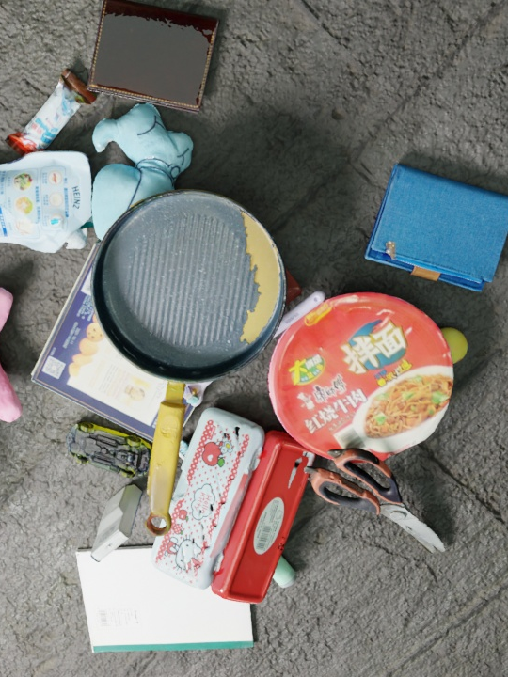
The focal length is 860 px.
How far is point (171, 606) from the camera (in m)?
1.073
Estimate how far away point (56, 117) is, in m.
0.907
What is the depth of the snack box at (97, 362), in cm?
97.1
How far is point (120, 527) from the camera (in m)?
0.980
